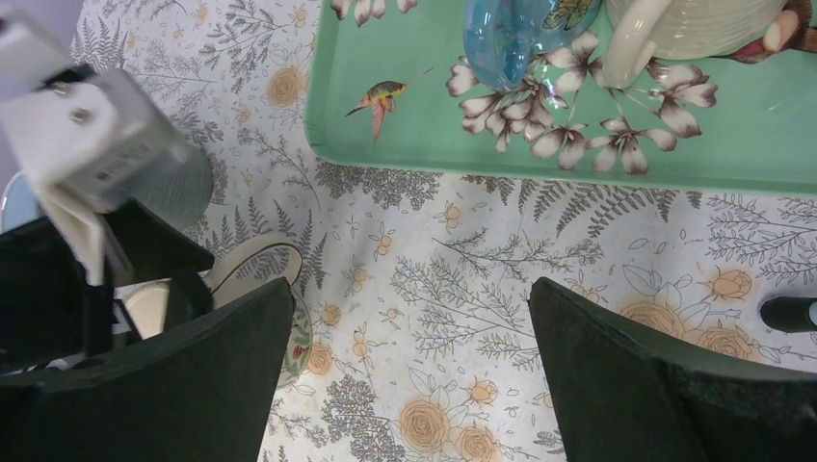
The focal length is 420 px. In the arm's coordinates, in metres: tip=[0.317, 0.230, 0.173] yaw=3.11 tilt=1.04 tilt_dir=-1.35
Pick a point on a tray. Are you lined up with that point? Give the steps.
Tray: at (750, 153)
Where the gripper would land, going straight down: (504, 285)
Offset right in the image ≈ 0.152 m
Offset up in the image ≈ 0.078 m
Image right, in the arm's axes = (cos(yaw), sin(yaw)) = (cos(3.11), sin(3.11)) = (-1.000, 0.032)
Image up, in the arm's axes = (-sin(yaw), cos(yaw)) = (-0.032, -1.000)
Move = offset right * image right + offset up * image up = 0.152 * (-1.000, 0.032) + 0.078 * (-0.032, -1.000) = (-0.154, -0.073) m
Target = tip + move = (0.317, 0.230) + (-0.154, -0.073) = (0.163, 0.157) m
Length of the move = sqrt((-0.154)^2 + (-0.073)^2) = 0.170 m
Lined up (within 0.02 m)? 0.170 >= 0.02, so no
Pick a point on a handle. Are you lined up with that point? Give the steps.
Handle: at (631, 50)
Where the gripper would land, going straight down: (504, 285)
Offset right in the image ≈ 0.085 m
Offset up in the image ≈ 0.123 m
Image right, in the arm's axes = (cos(yaw), sin(yaw)) = (cos(3.11), sin(3.11)) = (-1.000, 0.032)
Image up, in the arm's axes = (-sin(yaw), cos(yaw)) = (-0.032, -1.000)
Move = offset right * image right + offset up * image up = 0.085 * (-1.000, 0.032) + 0.123 * (-0.032, -1.000) = (-0.089, -0.120) m
Target = tip + move = (0.317, 0.230) + (-0.089, -0.120) = (0.228, 0.110) m
Length of the move = sqrt((-0.089)^2 + (-0.120)^2) = 0.149 m
Lined up (within 0.02 m)? 0.149 >= 0.02, so no
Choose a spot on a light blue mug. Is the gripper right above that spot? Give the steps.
Light blue mug: at (517, 29)
Where the gripper would land, going straight down: (504, 285)
Offset right in the image ≈ 0.026 m
Offset up in the image ≈ 0.154 m
Image right, in the arm's axes = (cos(yaw), sin(yaw)) = (cos(3.11), sin(3.11)) = (-1.000, 0.032)
Image up, in the arm's axes = (-sin(yaw), cos(yaw)) = (-0.032, -1.000)
Move = offset right * image right + offset up * image up = 0.026 * (-1.000, 0.032) + 0.154 * (-0.032, -1.000) = (-0.031, -0.153) m
Target = tip + move = (0.317, 0.230) + (-0.031, -0.153) = (0.286, 0.077) m
Length of the move = sqrt((-0.031)^2 + (-0.153)^2) = 0.156 m
Lined up (within 0.02 m)? 0.156 >= 0.02, so no
